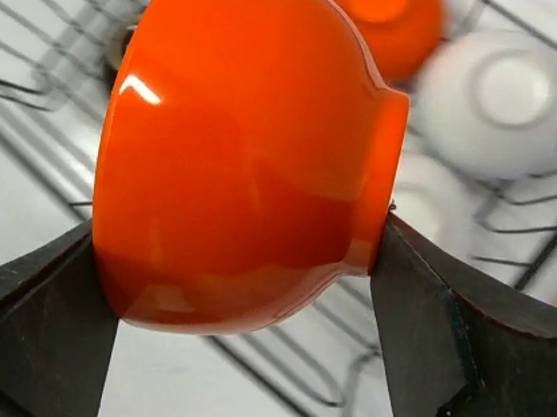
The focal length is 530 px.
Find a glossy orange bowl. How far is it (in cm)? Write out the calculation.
Location: (230, 142)
Endpoints: (105, 121), (392, 187)
Span in pixels = sqrt((392 - 105)**2 + (187 - 121)**2) = 294 px
Actual span ~ 6.5 cm
Depth = focal length * actual span / span in pixels = 530 * 6.5 / 294 = 11.7 cm
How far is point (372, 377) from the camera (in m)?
0.424
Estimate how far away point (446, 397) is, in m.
0.085
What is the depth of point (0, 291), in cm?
8.6
